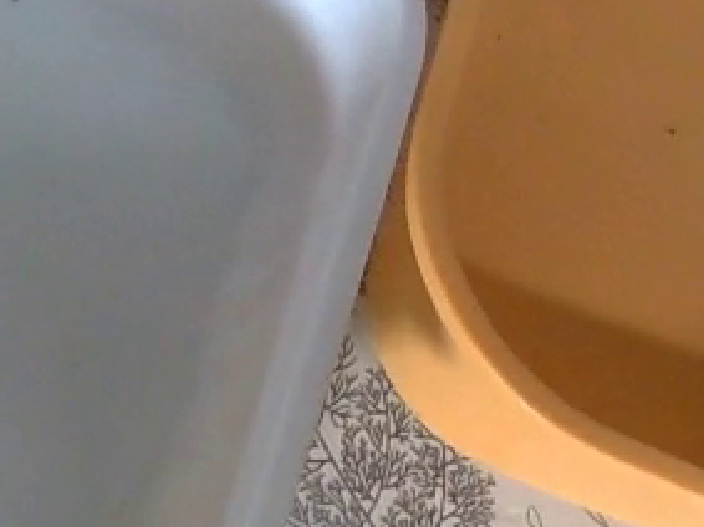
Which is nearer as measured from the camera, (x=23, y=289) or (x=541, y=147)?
(x=23, y=289)

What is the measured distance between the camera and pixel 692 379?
24.4cm

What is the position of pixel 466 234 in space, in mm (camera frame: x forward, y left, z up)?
(240, -28, 7)

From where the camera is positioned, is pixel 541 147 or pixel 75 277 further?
pixel 541 147

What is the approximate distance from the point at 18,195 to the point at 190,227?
3.8 cm

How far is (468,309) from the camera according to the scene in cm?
16.0

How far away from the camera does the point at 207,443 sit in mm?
201

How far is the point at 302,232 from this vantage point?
0.223 meters

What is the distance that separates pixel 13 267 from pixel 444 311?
0.100 meters

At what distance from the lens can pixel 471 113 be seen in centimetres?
25.4

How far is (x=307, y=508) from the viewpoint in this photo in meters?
0.204

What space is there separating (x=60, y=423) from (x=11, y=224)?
0.149 feet

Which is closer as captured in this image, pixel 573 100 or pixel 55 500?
pixel 55 500

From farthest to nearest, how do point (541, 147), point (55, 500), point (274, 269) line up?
point (541, 147) → point (274, 269) → point (55, 500)

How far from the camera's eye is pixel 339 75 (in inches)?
8.83

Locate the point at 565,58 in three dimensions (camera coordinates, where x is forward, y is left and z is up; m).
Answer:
(0.270, -0.059, 0.056)

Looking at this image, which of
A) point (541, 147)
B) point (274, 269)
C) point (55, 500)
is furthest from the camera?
point (541, 147)

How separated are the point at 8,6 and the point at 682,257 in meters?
0.180

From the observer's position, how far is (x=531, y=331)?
236 mm

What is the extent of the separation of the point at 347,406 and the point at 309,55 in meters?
0.082

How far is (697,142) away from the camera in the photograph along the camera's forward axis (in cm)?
27.3

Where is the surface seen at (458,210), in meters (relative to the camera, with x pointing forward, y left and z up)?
(0.242, -0.026, 0.013)

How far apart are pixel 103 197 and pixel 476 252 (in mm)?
90
